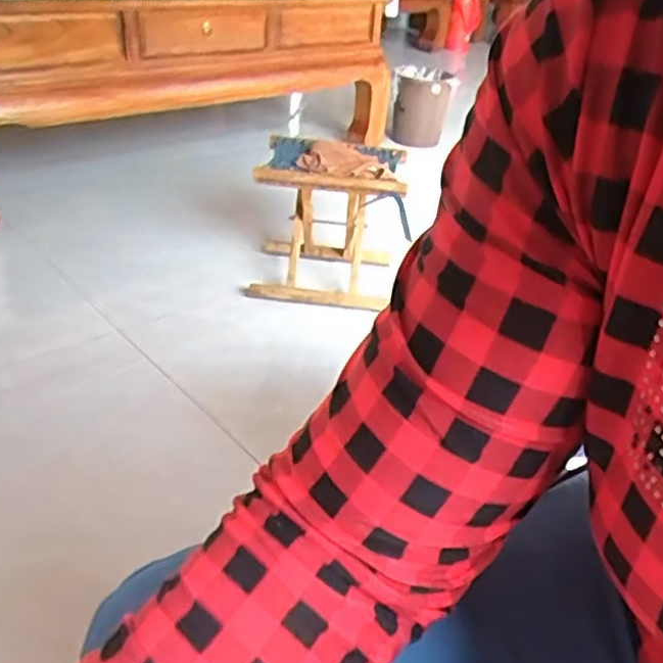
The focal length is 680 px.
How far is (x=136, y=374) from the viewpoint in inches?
51.28

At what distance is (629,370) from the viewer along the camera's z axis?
0.743 feet

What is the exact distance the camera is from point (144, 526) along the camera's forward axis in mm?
1074

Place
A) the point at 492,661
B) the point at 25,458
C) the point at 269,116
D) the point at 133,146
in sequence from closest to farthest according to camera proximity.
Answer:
the point at 492,661 → the point at 25,458 → the point at 133,146 → the point at 269,116

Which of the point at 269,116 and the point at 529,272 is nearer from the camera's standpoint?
the point at 529,272

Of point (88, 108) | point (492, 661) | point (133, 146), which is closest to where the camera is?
point (492, 661)

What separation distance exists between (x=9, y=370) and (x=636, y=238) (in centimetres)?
122.4

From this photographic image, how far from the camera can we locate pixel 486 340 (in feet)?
0.793

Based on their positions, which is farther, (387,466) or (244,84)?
(244,84)

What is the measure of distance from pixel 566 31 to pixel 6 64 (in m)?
1.788

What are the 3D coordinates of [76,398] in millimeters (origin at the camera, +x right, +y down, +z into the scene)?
(-449, 118, 1218)

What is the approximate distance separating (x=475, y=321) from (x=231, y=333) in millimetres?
1173

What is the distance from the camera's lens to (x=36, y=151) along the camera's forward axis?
1803 mm

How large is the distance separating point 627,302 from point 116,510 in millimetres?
1008

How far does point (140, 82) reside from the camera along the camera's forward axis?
1731 mm

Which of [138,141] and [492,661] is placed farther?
[138,141]

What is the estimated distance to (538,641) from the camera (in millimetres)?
357

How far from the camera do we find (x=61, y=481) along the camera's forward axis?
110.8 cm

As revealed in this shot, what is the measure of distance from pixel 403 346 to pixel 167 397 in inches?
42.83

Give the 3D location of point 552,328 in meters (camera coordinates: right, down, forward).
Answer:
(0.076, -0.001, 0.234)

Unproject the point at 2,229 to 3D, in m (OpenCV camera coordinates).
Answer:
(-0.887, -0.276, 1.861)

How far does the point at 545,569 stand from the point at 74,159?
189.1cm

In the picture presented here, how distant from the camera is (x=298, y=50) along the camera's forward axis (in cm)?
178.8
